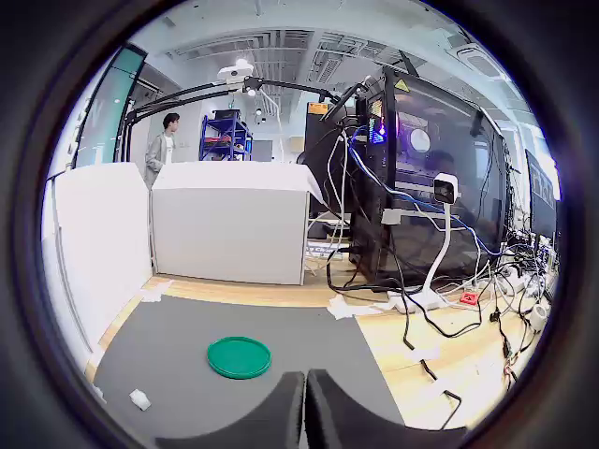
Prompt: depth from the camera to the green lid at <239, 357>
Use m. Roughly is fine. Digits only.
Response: 0.29

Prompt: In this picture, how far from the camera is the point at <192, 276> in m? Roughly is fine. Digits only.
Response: 0.53

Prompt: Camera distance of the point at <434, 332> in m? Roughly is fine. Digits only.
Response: 0.35

